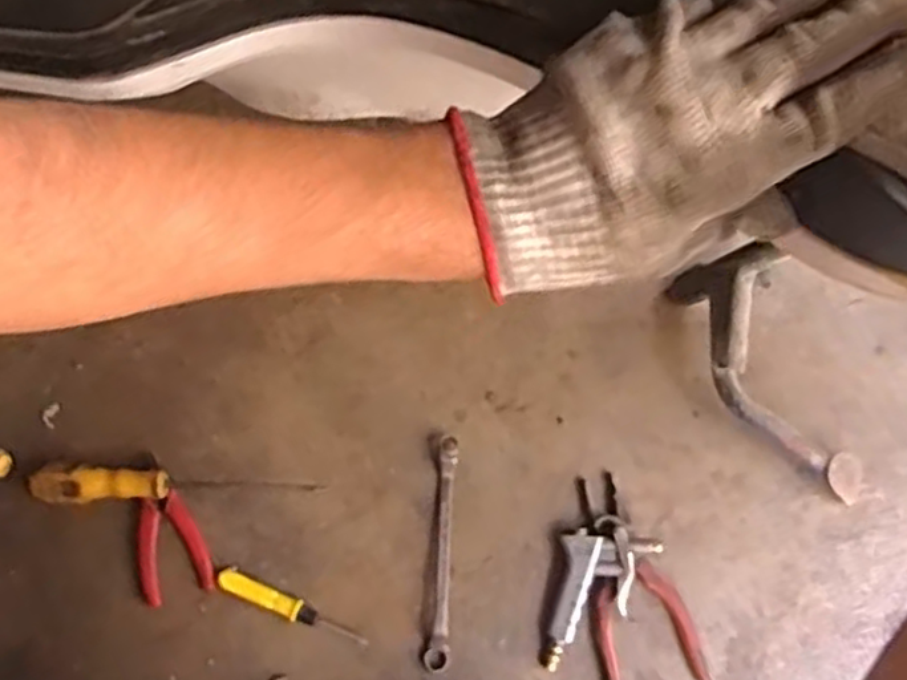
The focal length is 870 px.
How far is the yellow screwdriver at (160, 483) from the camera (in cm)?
74.5
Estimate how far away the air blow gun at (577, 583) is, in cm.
72.2
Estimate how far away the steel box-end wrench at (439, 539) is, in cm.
74.5
